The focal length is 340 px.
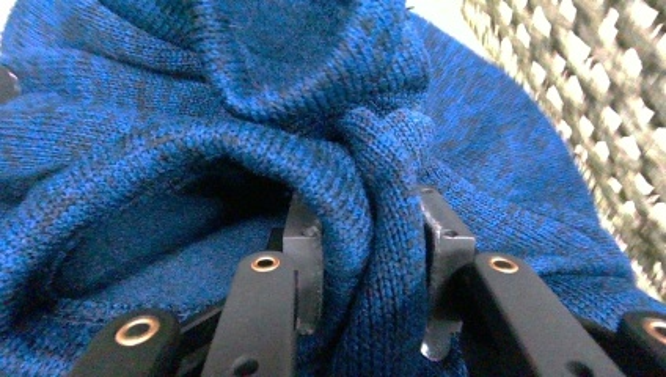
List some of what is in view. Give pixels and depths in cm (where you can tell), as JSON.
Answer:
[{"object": "basket wall", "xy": [583, 102]}, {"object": "blue knit", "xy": [377, 236], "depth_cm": 7.6}]

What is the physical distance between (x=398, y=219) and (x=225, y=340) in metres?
0.042

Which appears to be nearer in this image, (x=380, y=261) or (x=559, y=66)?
(x=380, y=261)

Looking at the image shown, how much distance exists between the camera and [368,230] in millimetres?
76

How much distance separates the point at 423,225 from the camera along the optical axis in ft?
0.250

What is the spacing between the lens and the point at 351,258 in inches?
2.92

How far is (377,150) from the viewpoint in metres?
0.077

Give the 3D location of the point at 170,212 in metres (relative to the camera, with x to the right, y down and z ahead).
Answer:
(-0.042, 0.006, 0.087)

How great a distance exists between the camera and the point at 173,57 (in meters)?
0.091

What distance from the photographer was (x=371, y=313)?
73mm

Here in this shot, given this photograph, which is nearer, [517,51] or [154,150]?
[154,150]

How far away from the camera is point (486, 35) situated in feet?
0.435

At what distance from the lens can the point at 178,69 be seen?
0.299 ft

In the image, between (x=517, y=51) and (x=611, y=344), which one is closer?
(x=611, y=344)

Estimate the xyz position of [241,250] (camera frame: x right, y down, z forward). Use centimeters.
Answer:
(-2.4, 1.6, 9.1)

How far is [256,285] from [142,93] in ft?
0.206

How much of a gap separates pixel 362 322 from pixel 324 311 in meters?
0.010

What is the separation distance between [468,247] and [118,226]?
82 millimetres
